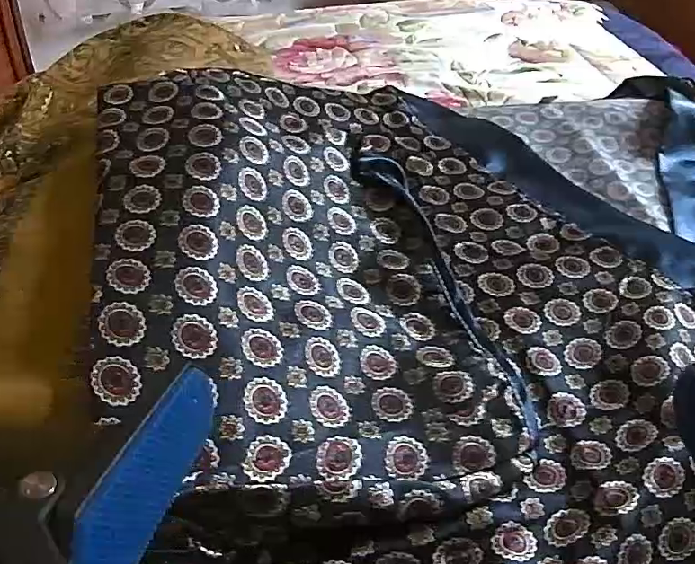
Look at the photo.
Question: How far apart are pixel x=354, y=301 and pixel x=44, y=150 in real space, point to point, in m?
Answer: 0.184 m

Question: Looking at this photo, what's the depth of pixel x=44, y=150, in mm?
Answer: 259 mm

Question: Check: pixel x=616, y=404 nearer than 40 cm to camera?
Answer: Yes

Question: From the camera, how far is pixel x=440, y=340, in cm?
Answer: 22.6 cm

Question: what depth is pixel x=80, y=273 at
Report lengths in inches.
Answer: 7.3 in

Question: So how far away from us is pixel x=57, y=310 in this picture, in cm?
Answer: 17.8 cm

